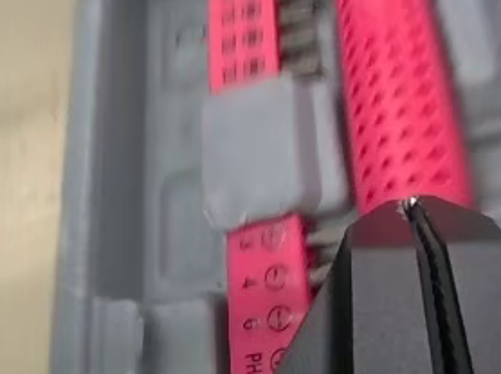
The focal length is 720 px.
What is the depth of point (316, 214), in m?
0.139
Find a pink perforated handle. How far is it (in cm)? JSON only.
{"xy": [406, 139], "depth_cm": 13.4}
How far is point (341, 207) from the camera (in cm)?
13.9
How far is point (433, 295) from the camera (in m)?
0.072
